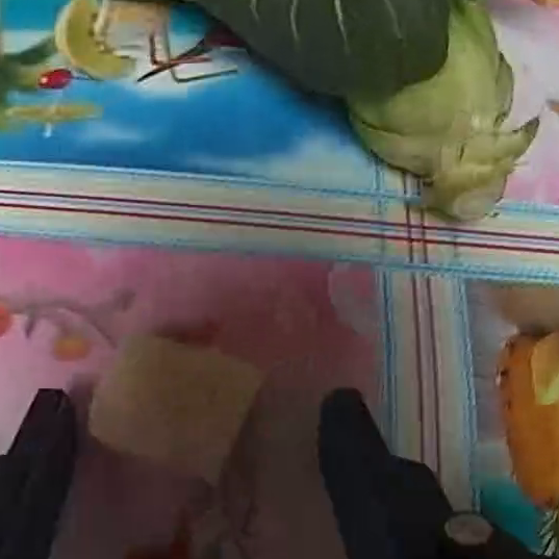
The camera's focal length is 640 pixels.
**From what you can see, is the tan cube at (172, 403) too wide to fit between fingers opened to 8 cm?
A) No
B) Yes**
A

**Does the tan cube at (172, 403) need to be pushed right or left to be horizontally centred in the photo?
A) left
B) right**
B

